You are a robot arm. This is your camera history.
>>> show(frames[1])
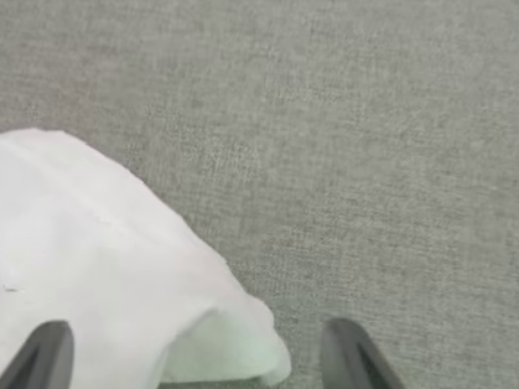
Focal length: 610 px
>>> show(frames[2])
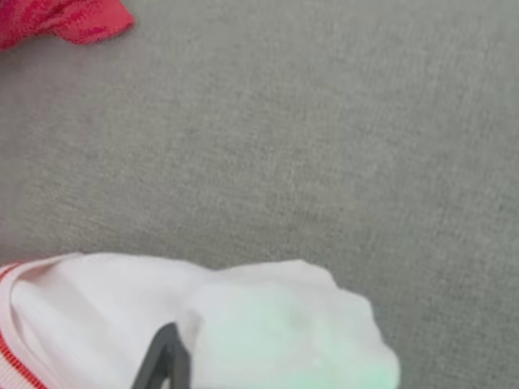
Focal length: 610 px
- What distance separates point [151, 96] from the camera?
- 30.2 cm
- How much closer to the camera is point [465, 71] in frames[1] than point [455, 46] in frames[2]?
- 7.3 cm
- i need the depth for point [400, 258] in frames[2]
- 24.9 cm
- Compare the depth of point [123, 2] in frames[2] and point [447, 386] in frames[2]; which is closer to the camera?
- point [447, 386] in frames[2]
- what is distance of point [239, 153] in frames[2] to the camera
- 28.1 cm
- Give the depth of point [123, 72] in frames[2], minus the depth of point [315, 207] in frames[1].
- 12.3 cm
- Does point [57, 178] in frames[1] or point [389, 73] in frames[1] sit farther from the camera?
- point [389, 73] in frames[1]
